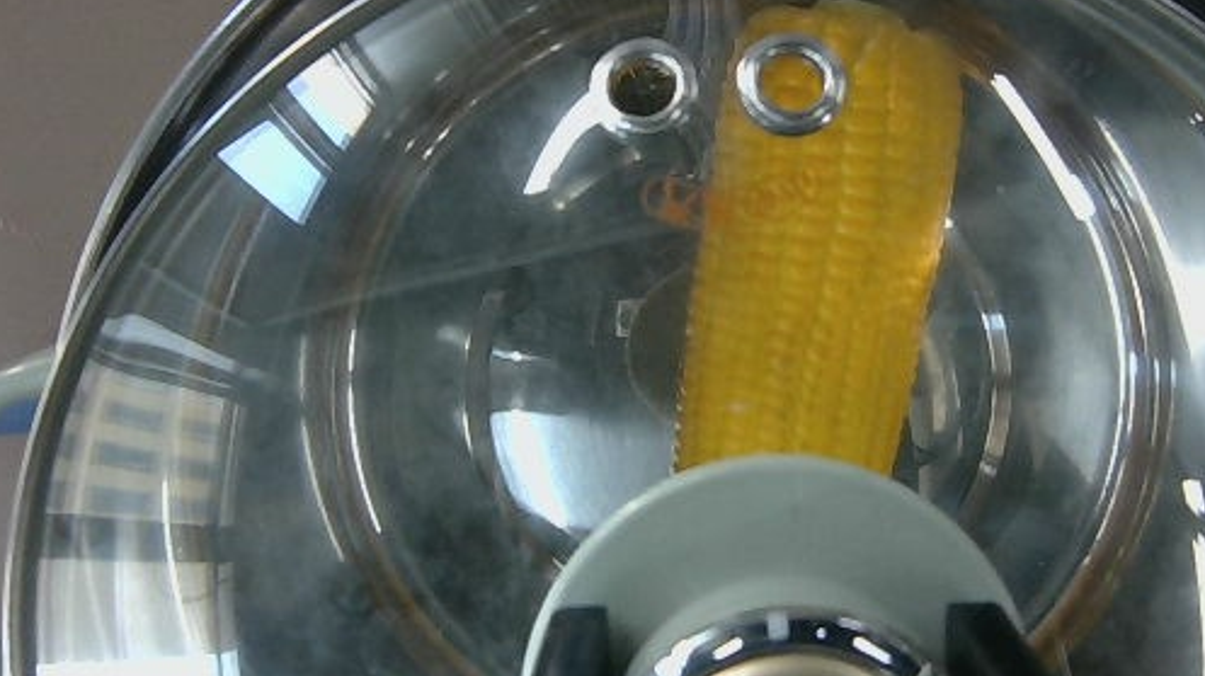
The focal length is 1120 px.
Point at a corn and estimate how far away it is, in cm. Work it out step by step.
Position in the image: (823, 226)
Endpoints: (704, 222), (938, 260)
Size in the image = √((938 − 704)² + (260 − 222)²) = 237 px
Physical size ≈ 4.9 cm
Depth = focal length × physical size / size in the image = 1120 × 4.9 / 237 = 23.2 cm
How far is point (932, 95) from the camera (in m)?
0.218
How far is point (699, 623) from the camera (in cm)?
13.5
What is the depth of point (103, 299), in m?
0.177
